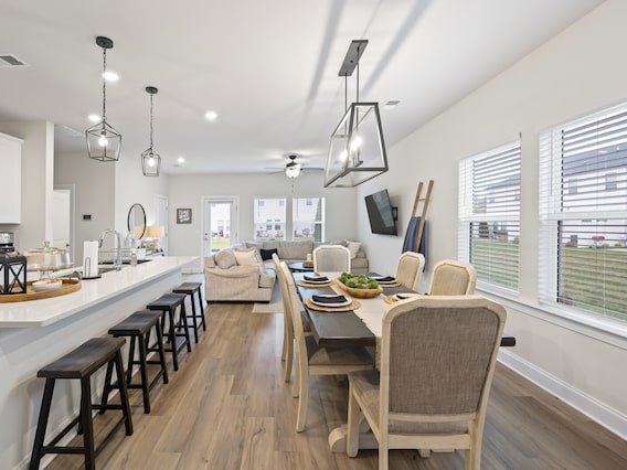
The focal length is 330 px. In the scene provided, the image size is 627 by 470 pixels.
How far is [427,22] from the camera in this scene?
2.36 metres

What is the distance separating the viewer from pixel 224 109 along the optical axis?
4.05m

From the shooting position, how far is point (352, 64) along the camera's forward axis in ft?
9.33

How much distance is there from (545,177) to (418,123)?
2.34m

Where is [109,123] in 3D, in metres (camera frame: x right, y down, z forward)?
(-2.83, -1.56, 4.51)

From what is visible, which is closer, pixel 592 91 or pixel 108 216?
pixel 592 91

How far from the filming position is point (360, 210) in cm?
871

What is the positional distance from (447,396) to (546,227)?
6.69 feet

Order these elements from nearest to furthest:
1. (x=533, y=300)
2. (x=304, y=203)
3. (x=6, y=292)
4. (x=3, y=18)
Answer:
(x=6, y=292) < (x=3, y=18) < (x=533, y=300) < (x=304, y=203)

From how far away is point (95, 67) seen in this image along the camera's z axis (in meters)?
2.92

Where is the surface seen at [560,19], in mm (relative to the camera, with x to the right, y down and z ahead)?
(1706, -1496, 2373)

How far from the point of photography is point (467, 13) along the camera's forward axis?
89.2 inches

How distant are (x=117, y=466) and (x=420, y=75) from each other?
373cm

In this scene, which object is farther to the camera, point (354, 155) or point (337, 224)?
point (337, 224)

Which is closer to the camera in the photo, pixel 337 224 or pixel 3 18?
pixel 3 18

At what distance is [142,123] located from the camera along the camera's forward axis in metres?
4.56

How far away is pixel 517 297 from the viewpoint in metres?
3.05

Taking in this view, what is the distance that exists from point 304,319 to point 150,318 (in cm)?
123

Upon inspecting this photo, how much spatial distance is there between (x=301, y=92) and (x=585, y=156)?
252 cm

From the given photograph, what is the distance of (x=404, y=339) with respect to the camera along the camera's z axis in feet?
4.29

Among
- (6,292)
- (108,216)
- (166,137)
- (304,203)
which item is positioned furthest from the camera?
(304,203)

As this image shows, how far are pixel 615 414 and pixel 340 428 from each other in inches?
68.4

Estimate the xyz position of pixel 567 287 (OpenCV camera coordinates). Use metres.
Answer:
(1.93, 0.40, 2.60)
